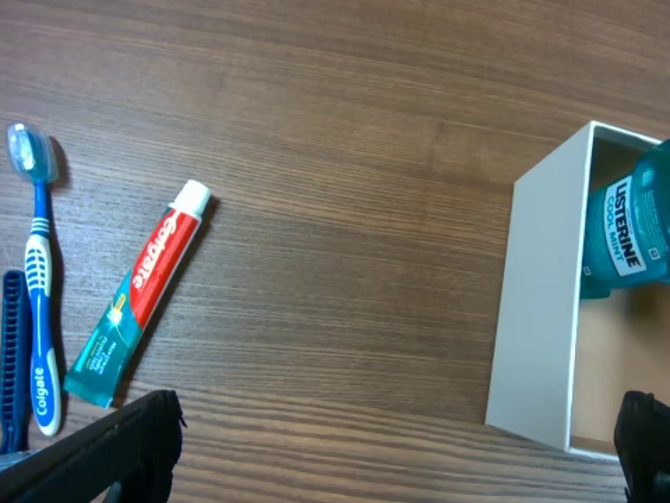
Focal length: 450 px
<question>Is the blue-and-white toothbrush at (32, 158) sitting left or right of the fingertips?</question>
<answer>left</answer>
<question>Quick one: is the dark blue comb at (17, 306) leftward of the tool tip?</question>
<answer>yes</answer>
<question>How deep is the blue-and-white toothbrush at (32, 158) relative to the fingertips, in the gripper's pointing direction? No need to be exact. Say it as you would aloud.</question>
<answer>eight inches</answer>
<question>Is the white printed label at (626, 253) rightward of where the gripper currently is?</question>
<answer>yes</answer>
